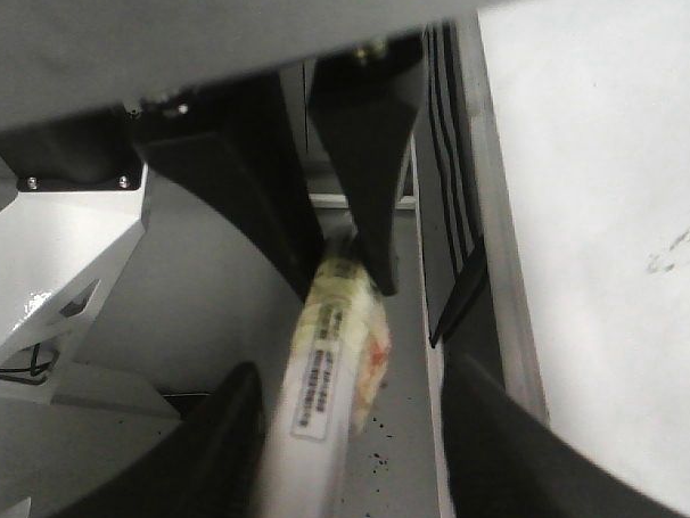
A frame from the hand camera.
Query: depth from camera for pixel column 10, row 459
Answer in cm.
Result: approx. 50.3 cm
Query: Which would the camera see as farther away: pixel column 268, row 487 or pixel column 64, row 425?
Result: pixel column 64, row 425
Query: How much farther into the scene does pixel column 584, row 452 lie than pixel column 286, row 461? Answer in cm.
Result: approx. 16.7 cm
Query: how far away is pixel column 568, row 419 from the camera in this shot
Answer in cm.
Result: approx. 26.9 cm
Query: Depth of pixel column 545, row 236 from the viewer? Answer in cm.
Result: approx. 30.8 cm
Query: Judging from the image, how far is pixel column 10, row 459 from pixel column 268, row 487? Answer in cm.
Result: approx. 51.8 cm
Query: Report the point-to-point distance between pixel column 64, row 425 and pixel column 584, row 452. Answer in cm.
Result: approx. 52.4 cm
